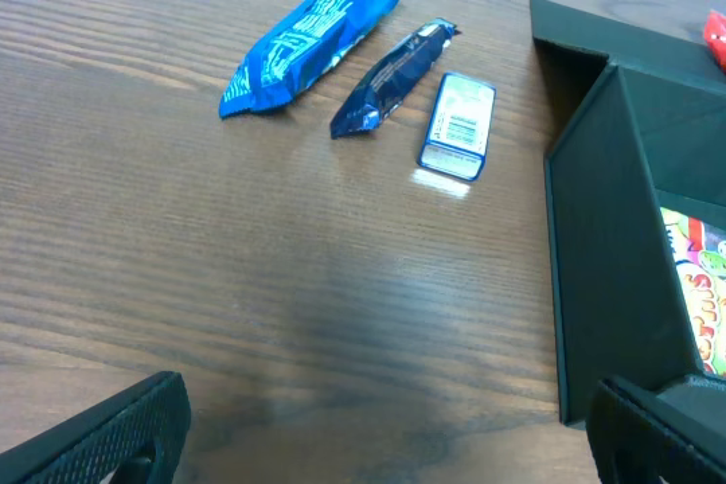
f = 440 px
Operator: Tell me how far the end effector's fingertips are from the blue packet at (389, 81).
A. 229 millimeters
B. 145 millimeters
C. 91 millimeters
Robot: A
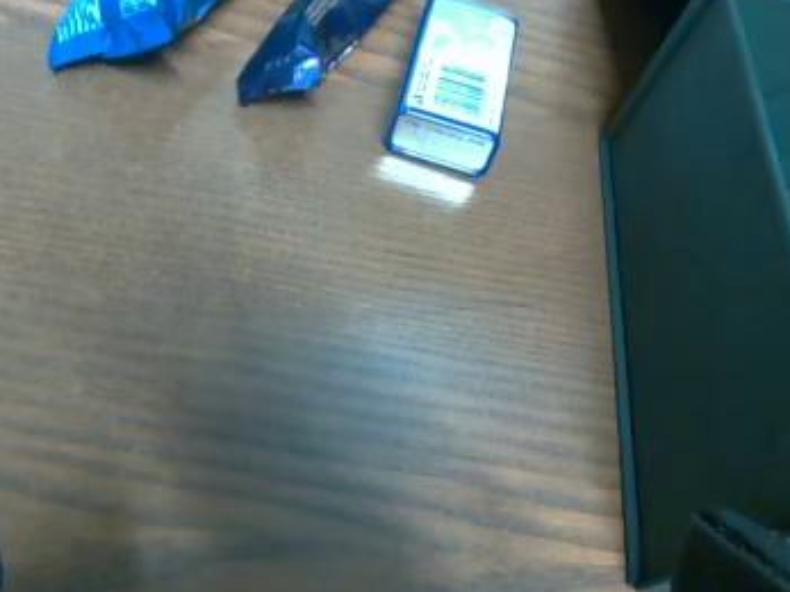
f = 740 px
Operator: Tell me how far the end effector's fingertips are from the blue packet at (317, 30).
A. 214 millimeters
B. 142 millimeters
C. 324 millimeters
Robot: A
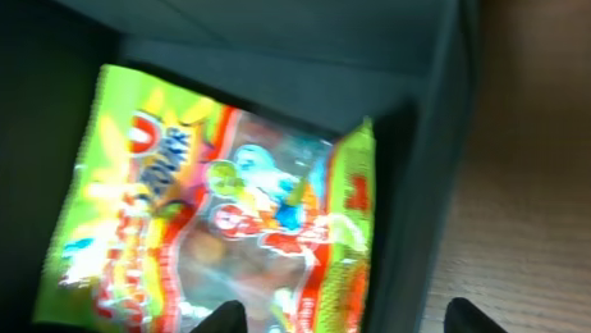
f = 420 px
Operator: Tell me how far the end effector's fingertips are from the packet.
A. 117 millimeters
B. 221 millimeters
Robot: A
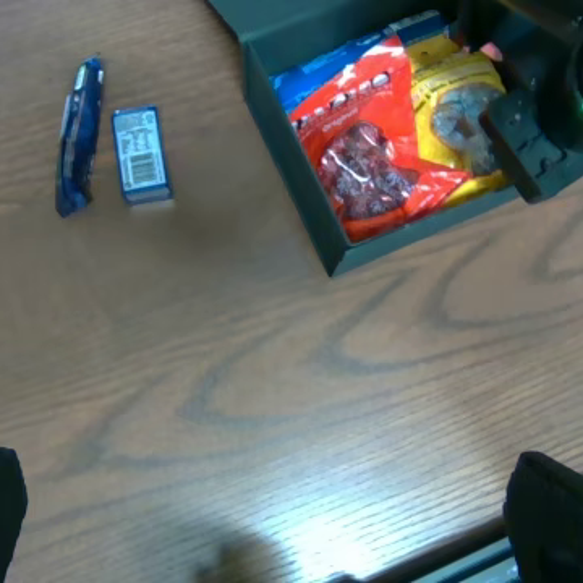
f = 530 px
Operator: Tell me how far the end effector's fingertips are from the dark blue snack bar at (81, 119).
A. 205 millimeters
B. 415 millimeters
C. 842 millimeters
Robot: B
